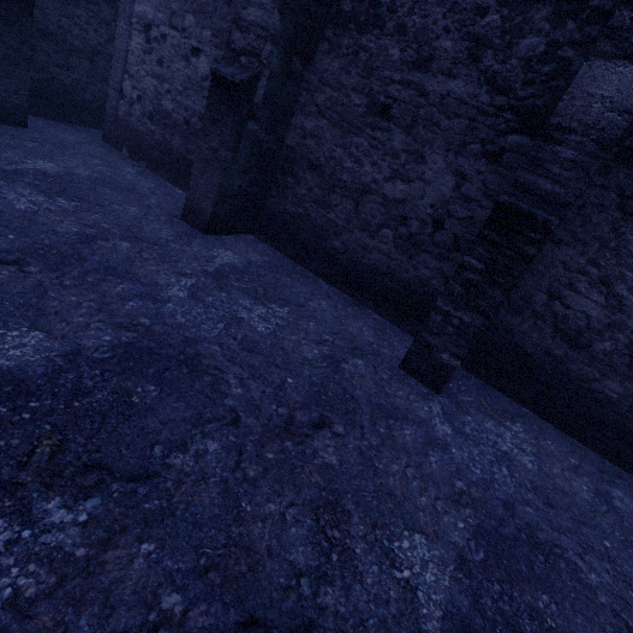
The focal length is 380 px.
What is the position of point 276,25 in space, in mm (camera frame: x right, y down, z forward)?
(-526, -3871, 5192)

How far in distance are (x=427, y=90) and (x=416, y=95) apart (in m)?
0.15

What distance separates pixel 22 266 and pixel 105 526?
9.48 ft

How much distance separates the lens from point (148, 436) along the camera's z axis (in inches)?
104

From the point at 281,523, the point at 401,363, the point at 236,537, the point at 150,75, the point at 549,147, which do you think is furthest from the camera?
the point at 150,75

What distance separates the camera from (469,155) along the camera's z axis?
5101mm

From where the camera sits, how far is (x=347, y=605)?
7.19ft

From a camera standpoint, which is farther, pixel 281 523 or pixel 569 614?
pixel 569 614

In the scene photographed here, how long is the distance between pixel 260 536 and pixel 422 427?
7.27ft

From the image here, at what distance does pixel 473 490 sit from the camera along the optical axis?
3.46 metres

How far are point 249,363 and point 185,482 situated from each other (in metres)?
1.48

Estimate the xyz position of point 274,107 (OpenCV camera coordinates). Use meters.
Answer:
(-0.64, -3.21, 5.97)

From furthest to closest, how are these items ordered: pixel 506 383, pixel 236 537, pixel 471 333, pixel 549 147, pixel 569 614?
1. pixel 506 383
2. pixel 471 333
3. pixel 549 147
4. pixel 569 614
5. pixel 236 537

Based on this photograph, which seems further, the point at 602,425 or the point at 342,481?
the point at 602,425

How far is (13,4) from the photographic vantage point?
6367mm

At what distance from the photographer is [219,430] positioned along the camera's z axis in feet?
9.63

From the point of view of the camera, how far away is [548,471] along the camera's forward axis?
13.8 ft

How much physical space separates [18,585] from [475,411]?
4470mm

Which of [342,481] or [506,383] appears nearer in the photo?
[342,481]

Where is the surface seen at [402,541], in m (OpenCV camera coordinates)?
(0.62, 1.60, 2.71)

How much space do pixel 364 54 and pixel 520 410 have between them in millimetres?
5453

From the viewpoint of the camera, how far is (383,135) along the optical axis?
561 centimetres

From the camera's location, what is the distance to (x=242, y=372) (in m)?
3.63
